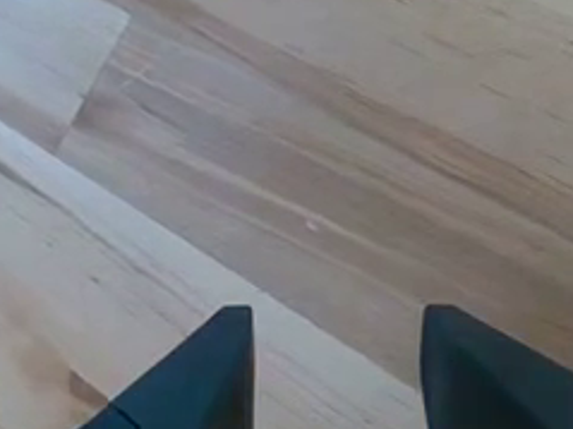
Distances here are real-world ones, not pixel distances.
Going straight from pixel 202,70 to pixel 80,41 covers 4.0 centimeters.
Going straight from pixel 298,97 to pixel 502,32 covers 5.0 centimeters.
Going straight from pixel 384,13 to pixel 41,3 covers 10.2 centimeters.
